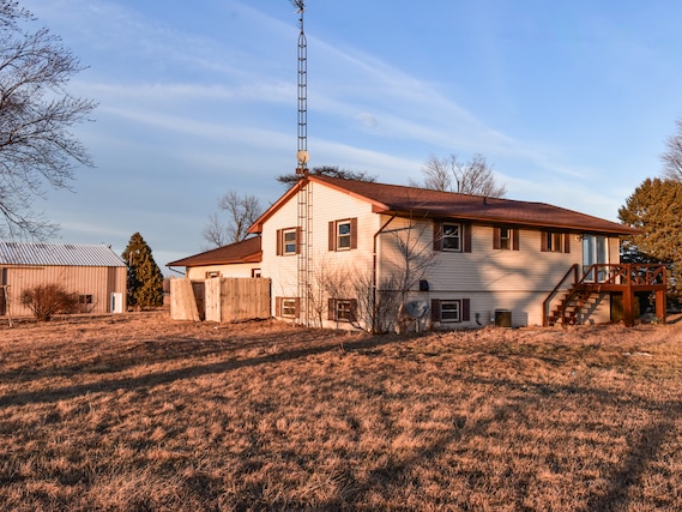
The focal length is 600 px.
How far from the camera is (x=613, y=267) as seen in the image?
902 inches

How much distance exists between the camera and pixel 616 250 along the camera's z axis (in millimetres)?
24086

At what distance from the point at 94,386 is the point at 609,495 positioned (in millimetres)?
7557

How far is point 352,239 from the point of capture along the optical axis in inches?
746

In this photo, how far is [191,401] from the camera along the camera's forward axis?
8070 millimetres

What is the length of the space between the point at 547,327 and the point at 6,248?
29.7 meters

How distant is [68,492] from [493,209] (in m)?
18.3

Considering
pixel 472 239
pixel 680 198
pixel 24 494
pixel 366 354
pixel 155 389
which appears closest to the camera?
pixel 24 494

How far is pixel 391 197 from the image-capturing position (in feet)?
63.1

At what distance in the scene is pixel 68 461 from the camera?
5.36m

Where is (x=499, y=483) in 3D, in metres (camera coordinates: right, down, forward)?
(1.26, 1.82, 4.73)

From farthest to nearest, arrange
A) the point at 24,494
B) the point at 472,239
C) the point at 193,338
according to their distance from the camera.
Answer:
the point at 472,239, the point at 193,338, the point at 24,494

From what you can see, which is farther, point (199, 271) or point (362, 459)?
point (199, 271)

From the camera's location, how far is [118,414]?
7289mm

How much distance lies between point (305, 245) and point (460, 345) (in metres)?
8.41

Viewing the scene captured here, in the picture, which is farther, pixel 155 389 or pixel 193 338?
pixel 193 338

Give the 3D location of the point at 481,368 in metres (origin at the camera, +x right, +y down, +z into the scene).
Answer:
(2.56, 2.05, 10.80)

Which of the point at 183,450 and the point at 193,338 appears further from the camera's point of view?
the point at 193,338

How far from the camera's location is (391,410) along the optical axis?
24.2 ft

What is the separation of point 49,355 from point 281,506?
33.3 ft

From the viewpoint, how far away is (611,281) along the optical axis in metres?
22.9

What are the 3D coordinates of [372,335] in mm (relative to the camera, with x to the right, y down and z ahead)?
(902, 2283, 17200)

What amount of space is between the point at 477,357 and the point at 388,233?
681 cm
